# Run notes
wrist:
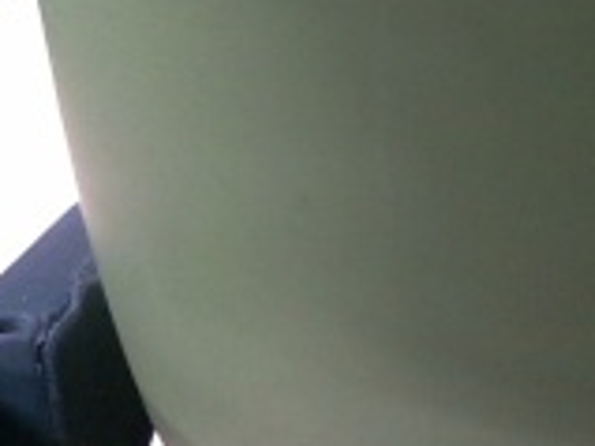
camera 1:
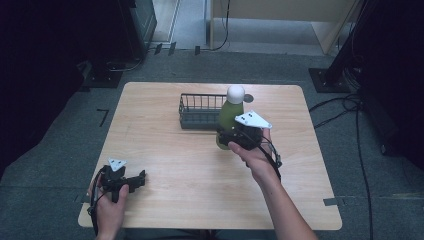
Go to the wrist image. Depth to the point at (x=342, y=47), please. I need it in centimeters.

4.3 centimeters

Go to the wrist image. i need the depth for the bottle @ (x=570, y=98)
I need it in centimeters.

4.1 centimeters

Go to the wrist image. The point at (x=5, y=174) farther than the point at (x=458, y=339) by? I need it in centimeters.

37.4 centimeters

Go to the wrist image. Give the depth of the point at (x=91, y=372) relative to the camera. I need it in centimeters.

8.0 centimeters

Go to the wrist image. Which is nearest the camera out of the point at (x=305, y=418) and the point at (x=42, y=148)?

The point at (x=305, y=418)

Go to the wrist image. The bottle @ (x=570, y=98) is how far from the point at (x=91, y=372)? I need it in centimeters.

5.5 centimeters

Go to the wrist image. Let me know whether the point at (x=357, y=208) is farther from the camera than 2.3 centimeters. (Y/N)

Y

